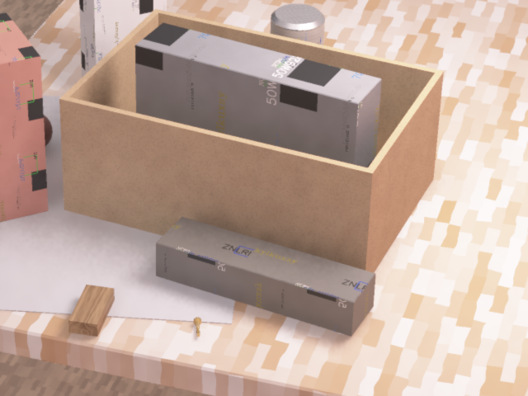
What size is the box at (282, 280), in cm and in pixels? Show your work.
Physical span ≈ 19.7 cm
Opposite edges: (156, 242), (372, 307)
Apparent span = sqrt((372 - 156)^2 + (307 - 242)^2) = 226 px
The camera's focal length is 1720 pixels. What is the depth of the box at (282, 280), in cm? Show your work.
Depth = focal length * physical span / apparent span = 1720 * 19.7 / 226 = 149.9 cm
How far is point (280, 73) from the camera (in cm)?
151.6
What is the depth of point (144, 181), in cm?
156.2
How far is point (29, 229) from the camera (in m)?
1.588
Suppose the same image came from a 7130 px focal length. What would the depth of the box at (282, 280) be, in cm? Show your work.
Depth = focal length * physical span / apparent span = 7130 * 19.7 / 226 = 621.5 cm
